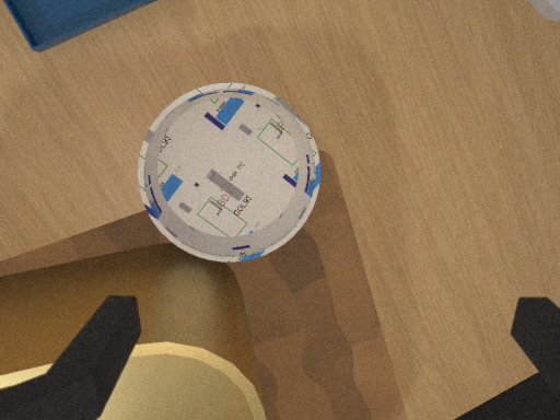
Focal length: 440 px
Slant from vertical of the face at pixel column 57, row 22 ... 90°
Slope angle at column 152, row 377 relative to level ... 0°
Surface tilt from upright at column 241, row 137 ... 90°
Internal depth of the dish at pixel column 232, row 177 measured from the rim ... 31 mm
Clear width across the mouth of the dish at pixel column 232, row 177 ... 127 mm
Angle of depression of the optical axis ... 72°
